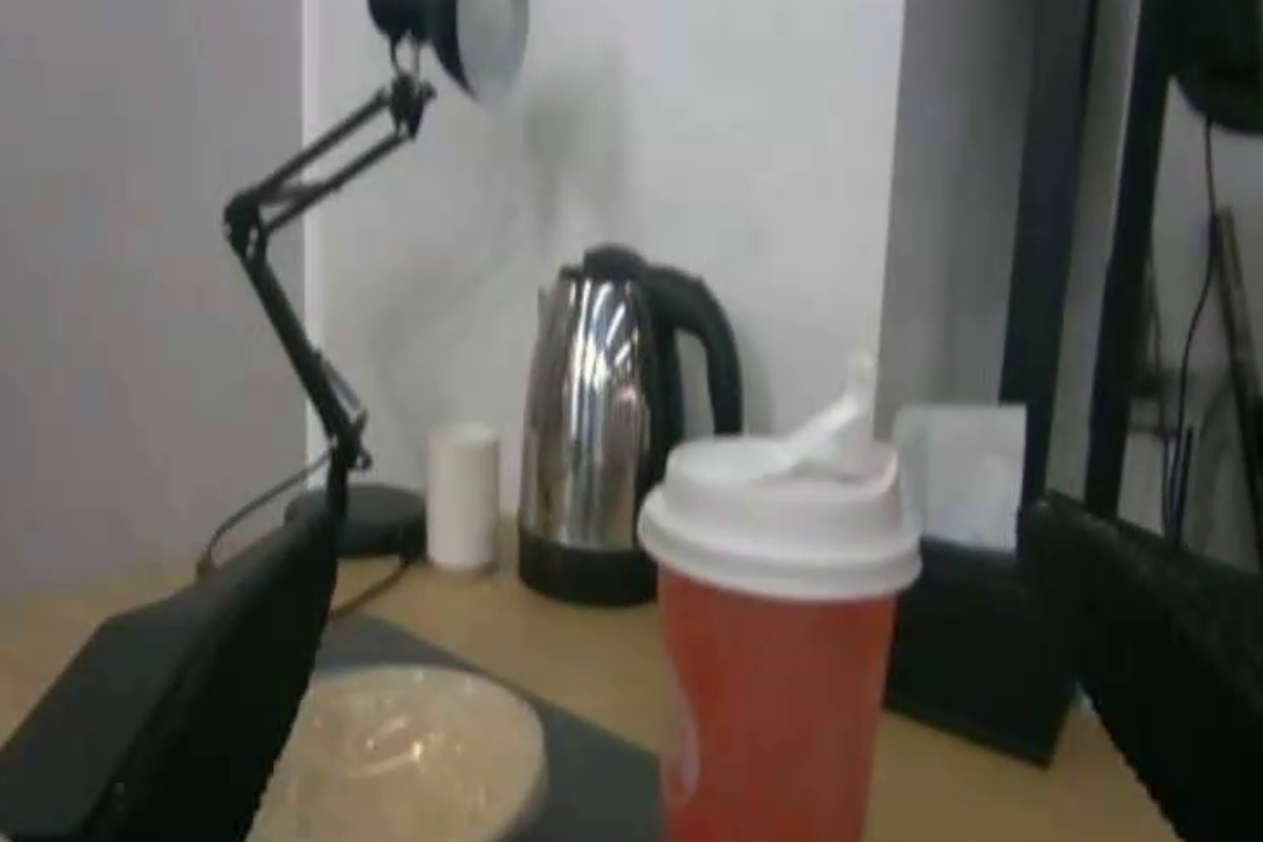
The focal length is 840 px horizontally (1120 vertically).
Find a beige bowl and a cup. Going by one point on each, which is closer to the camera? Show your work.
Beige bowl: pixel (408, 777), depth ~ 42.4 cm
Cup: pixel (465, 499), depth ~ 80.5 cm
Comparison: 42.4 < 80.5
Closer to the camera: beige bowl
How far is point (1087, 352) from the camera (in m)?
1.18
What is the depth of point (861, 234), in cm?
72.0
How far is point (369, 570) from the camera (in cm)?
82.0
